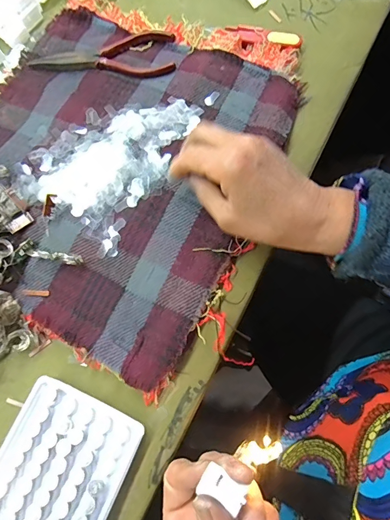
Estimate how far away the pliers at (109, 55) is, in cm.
39.9
